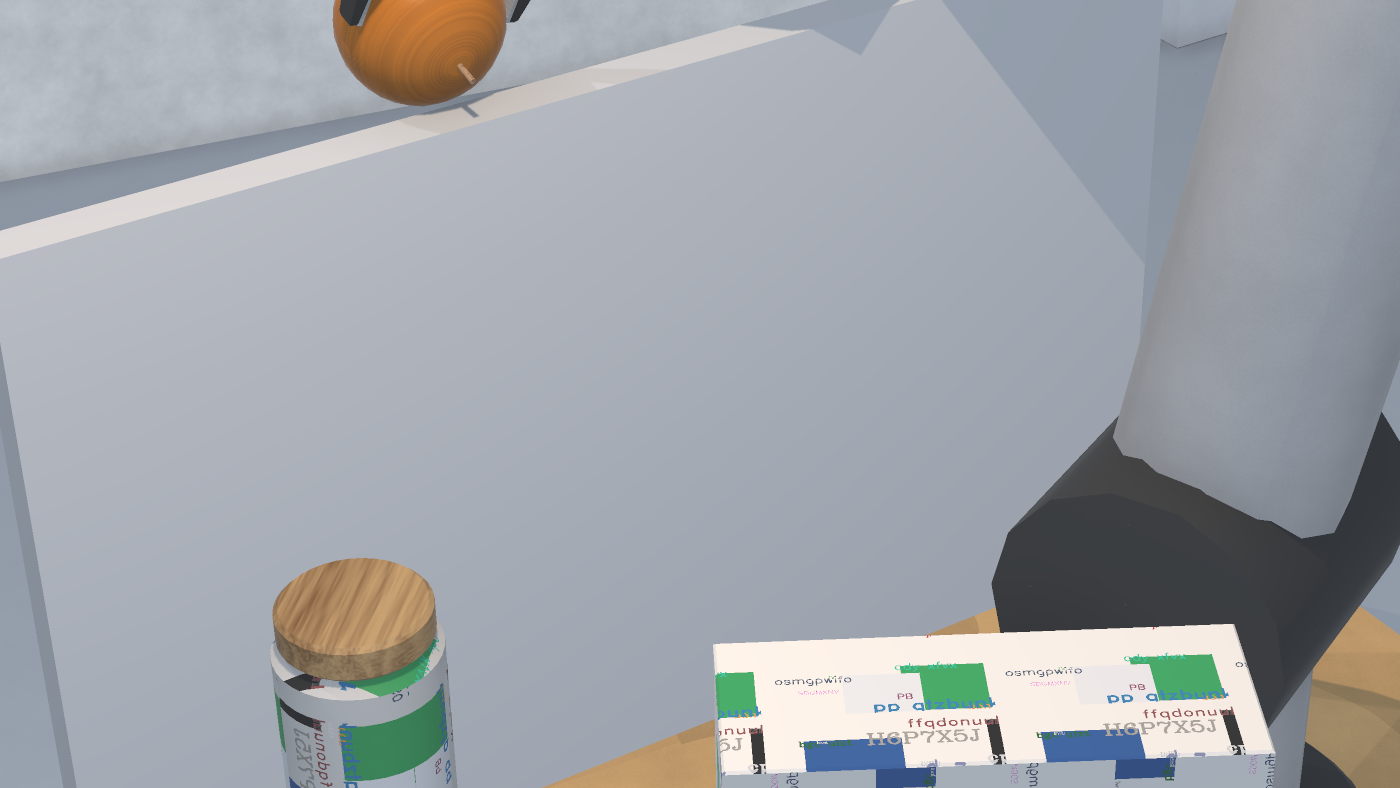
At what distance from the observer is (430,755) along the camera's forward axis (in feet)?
3.47

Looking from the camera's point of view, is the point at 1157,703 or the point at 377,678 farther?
the point at 377,678

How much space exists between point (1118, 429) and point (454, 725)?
1.227ft

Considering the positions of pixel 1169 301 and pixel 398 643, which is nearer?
pixel 1169 301

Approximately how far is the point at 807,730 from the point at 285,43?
2.85 m

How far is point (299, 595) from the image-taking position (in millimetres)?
1047

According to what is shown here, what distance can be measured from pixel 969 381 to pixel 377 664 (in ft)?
1.31

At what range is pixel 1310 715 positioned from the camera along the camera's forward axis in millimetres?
1210

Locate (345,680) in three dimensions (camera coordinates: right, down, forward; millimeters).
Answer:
(-125, 101, 1026)

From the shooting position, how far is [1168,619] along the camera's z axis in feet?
3.24

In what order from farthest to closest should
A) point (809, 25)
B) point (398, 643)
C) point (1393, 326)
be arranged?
1. point (809, 25)
2. point (398, 643)
3. point (1393, 326)

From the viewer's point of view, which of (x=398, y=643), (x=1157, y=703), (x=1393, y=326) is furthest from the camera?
(x=398, y=643)

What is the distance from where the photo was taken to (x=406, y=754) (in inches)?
41.22

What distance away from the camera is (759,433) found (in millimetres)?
1276

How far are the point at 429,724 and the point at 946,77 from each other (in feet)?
1.23

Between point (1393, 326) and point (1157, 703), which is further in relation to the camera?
point (1393, 326)

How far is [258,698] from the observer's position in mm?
1194

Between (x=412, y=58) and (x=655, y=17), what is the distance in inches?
105.98

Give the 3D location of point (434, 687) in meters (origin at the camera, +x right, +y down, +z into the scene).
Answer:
(-0.095, 0.105, 1.046)

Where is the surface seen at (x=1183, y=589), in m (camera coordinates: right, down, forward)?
(0.162, 0.065, 0.978)

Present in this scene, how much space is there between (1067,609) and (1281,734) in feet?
0.33

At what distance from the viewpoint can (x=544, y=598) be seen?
1.25 metres

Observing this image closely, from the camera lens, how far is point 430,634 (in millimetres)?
1041
